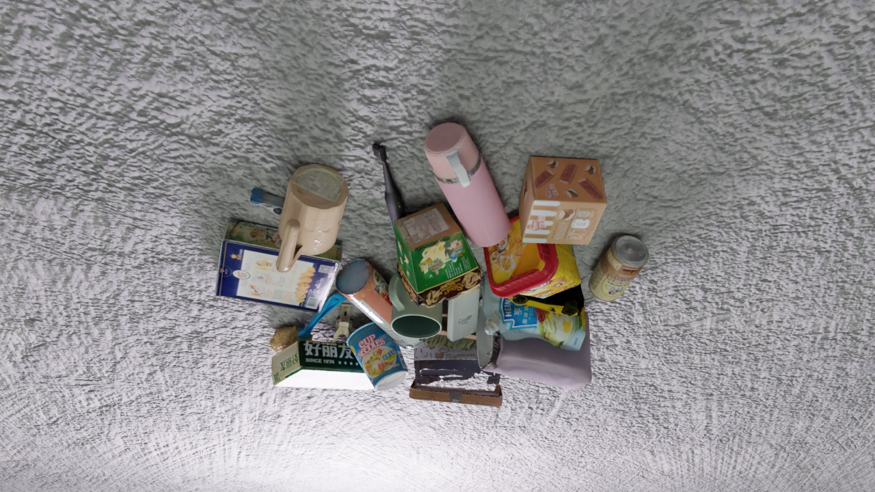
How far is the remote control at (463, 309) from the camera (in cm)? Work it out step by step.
Edge pixels: (480, 284), (450, 340)
Physical size across the view: about 10.8 cm
Size in pixels = sqrt((480 - 450)^2 + (340 - 284)^2) = 64 px
Focal length: about 630 px
Distance = focal length * physical size / size in pixels = 630 * 10.8 / 64 = 106.3 cm
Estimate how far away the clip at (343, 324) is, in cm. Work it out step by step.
Edge pixels: (348, 302), (339, 342)
Physical size across the view: about 7.7 cm
Size in pixels = sqrt((348 - 339)^2 + (342 - 302)^2) = 41 px
Distance = focal length * physical size / size in pixels = 630 * 7.7 / 41 = 118.3 cm
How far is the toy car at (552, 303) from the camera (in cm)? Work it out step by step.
Edge pixels: (509, 299), (581, 287)
Physical size across the view: about 12.1 cm
Size in pixels = sqrt((581 - 509)^2 + (299 - 287)^2) = 73 px
Distance = focal length * physical size / size in pixels = 630 * 12.1 / 73 = 104.4 cm
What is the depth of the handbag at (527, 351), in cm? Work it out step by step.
Edge pixels: (477, 345), (590, 355)
Physical size across the view: about 20.2 cm
Size in pixels = sqrt((590 - 477)^2 + (355 - 345)^2) = 113 px
Distance = focal length * physical size / size in pixels = 630 * 20.2 / 113 = 112.6 cm
